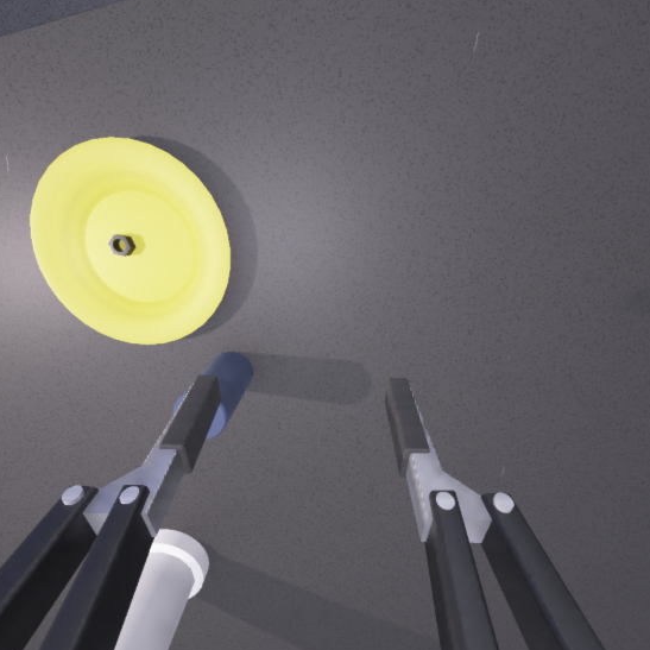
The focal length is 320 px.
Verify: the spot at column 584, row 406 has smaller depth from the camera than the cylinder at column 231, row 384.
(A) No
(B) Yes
A
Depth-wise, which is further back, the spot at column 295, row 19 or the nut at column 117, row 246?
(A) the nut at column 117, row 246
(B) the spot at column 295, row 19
A
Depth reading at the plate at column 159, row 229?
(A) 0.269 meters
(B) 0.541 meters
A
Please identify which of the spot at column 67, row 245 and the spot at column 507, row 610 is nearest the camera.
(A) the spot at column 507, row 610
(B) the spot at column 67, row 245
B
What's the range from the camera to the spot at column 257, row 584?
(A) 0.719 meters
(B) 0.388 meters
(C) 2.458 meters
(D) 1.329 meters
B
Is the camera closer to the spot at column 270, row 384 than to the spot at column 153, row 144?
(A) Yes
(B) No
B
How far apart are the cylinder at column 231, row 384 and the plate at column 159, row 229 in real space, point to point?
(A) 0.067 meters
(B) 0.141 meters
B
